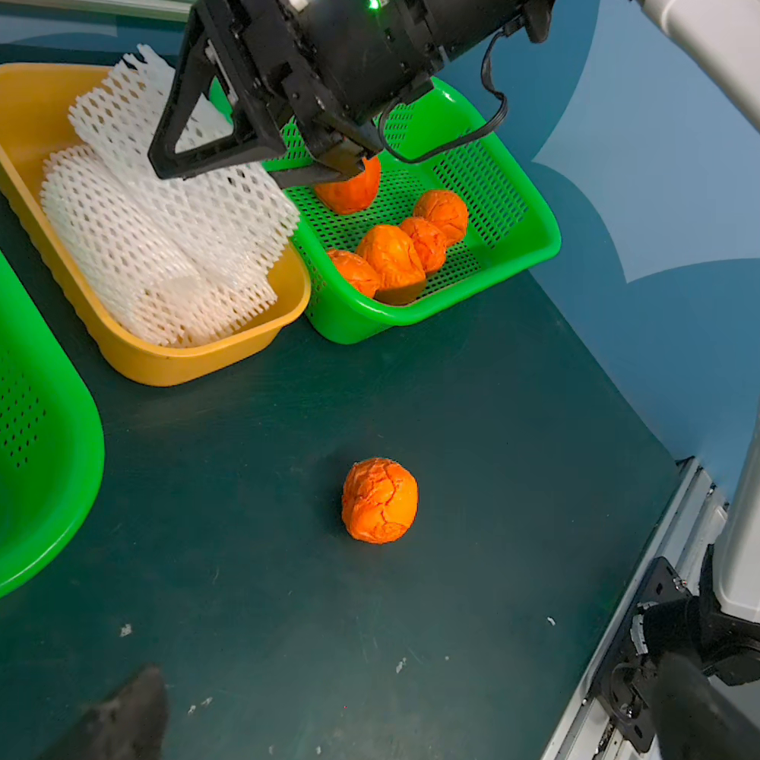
Query: How wide is the orange at <382, 492> from the gripper's point of view?
Result: 57 millimeters
Query: Report the depth value at the orange at <382, 492>.
Result: 379 millimeters
